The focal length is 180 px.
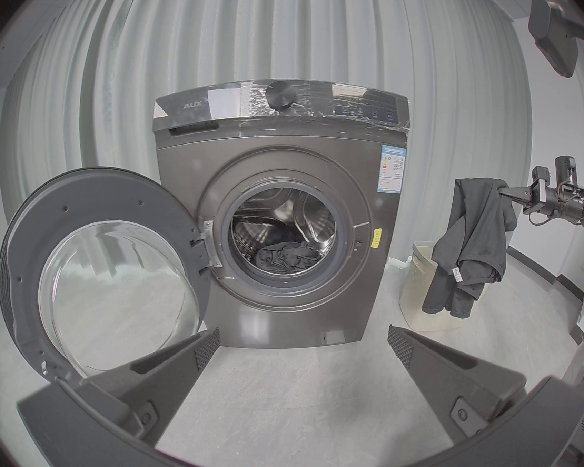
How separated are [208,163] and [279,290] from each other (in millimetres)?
375

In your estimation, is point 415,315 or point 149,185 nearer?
point 149,185

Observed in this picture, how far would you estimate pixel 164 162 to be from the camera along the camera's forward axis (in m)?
0.35

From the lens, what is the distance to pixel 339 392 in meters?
0.45

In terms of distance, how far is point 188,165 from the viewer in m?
0.36

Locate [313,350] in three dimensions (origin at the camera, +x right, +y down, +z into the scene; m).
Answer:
(0.081, 0.455, 0.614)

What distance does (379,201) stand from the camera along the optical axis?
0.40 metres

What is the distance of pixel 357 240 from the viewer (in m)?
0.45

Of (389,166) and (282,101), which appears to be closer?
(282,101)

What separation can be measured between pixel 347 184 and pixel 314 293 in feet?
1.05

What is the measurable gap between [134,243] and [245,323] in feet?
1.39

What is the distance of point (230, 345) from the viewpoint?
0.60 metres

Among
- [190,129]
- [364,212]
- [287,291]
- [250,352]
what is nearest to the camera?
[190,129]

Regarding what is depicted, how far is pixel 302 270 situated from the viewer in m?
0.58

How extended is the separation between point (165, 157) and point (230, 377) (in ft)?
2.29

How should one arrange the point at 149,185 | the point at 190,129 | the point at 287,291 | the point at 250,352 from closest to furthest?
the point at 149,185, the point at 190,129, the point at 287,291, the point at 250,352

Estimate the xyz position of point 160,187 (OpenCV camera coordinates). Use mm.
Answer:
(-253, -90, 298)

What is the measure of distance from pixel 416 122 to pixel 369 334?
115.8 centimetres

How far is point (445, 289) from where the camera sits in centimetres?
34.3

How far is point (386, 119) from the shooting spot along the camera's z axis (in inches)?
12.50

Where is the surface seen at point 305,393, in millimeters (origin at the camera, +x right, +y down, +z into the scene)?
(40, 521, 459)

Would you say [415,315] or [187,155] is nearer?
[187,155]

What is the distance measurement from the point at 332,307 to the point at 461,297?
364 mm
